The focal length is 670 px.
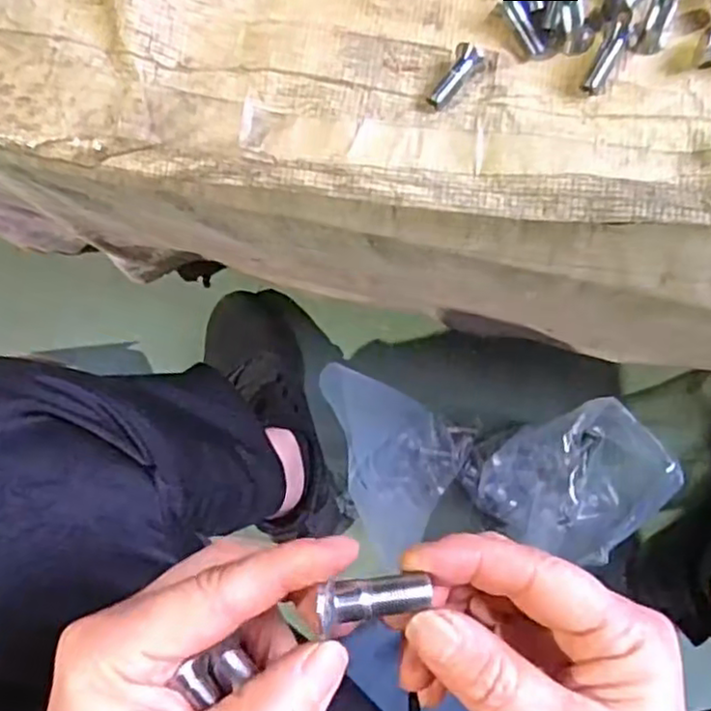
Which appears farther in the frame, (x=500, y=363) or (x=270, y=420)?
(x=500, y=363)

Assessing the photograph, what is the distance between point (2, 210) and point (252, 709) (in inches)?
19.80

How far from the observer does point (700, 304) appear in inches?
15.06

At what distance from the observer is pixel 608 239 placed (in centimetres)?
36.4

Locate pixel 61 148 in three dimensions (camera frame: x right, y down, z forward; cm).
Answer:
(-16.3, -11.5, 37.3)

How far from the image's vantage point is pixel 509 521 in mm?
612

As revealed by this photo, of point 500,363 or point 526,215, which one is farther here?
point 500,363

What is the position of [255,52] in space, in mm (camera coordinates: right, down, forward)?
(-55, -168, 373)

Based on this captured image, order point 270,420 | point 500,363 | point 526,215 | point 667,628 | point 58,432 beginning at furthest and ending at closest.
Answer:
point 500,363
point 270,420
point 526,215
point 58,432
point 667,628

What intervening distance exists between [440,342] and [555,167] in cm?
34.7

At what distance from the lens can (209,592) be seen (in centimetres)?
18.9

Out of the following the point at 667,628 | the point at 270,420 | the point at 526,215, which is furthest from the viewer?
the point at 270,420

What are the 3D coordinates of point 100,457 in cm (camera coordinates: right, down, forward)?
(-11.4, 4.6, 30.3)

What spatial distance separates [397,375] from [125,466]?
1.341 ft

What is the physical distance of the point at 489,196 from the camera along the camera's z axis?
1.150ft

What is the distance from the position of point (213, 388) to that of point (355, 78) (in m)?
0.252

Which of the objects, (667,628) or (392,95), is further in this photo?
(392,95)

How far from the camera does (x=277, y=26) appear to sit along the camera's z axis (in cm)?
37.6

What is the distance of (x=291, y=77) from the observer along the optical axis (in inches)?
14.32

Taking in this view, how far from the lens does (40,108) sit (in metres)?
0.372

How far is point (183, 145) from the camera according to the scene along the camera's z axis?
0.365m

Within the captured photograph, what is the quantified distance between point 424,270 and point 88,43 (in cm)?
24.1

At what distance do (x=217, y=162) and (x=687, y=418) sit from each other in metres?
0.501
